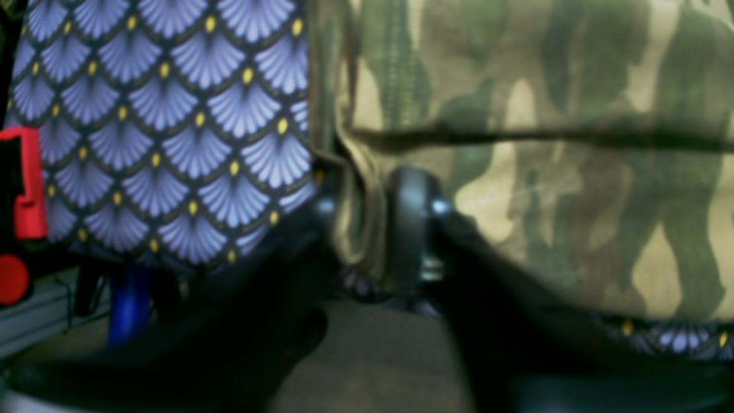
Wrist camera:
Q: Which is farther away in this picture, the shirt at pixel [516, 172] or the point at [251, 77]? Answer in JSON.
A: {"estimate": "point at [251, 77]"}
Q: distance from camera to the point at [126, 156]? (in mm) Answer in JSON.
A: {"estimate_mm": 142}
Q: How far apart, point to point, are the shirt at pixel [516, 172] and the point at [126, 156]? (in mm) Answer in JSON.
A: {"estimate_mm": 167}
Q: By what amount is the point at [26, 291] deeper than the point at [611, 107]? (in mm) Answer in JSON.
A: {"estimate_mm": 45}
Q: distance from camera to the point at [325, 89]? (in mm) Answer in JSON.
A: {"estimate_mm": 120}
